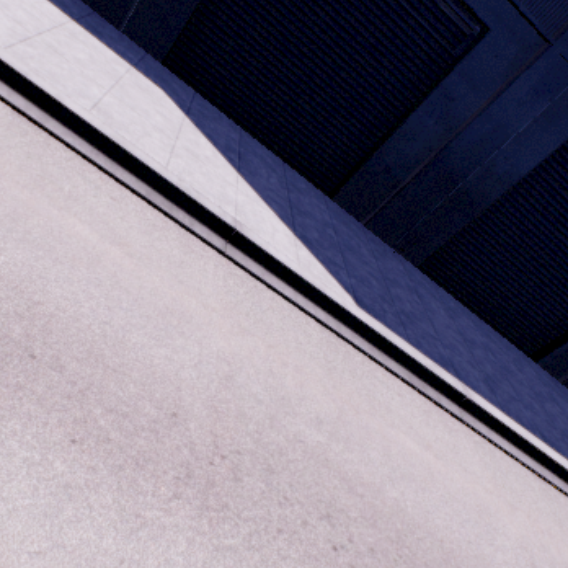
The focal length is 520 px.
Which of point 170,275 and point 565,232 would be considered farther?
point 565,232

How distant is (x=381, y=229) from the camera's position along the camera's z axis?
44.7 ft

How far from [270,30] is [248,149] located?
2.59 metres

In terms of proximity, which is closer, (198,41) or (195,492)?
(195,492)

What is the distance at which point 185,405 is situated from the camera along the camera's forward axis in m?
4.46

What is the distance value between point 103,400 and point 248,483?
1.46 metres

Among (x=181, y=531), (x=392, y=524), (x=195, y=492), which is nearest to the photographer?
(x=181, y=531)

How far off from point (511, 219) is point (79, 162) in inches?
448

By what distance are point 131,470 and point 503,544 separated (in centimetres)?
555

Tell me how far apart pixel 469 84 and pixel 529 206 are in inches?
144

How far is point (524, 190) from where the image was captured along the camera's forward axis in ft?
45.9

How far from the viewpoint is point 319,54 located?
12.0 m

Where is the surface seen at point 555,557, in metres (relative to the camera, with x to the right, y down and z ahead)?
(3.76, 3.92, 7.90)

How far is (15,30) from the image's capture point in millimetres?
7080

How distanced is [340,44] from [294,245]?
5.47 metres

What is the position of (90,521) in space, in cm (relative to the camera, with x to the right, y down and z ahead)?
(-122, 150, 302)

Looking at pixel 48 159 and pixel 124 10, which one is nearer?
pixel 48 159

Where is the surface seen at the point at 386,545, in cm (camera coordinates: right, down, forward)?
(96, 257, 513)

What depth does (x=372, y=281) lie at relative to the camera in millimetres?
10534

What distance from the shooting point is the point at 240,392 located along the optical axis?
17.1 feet

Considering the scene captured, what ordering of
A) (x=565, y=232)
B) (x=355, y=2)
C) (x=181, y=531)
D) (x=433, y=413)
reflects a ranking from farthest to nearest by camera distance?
(x=565, y=232)
(x=355, y=2)
(x=433, y=413)
(x=181, y=531)

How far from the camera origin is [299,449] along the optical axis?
5.25m

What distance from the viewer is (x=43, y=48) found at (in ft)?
24.0
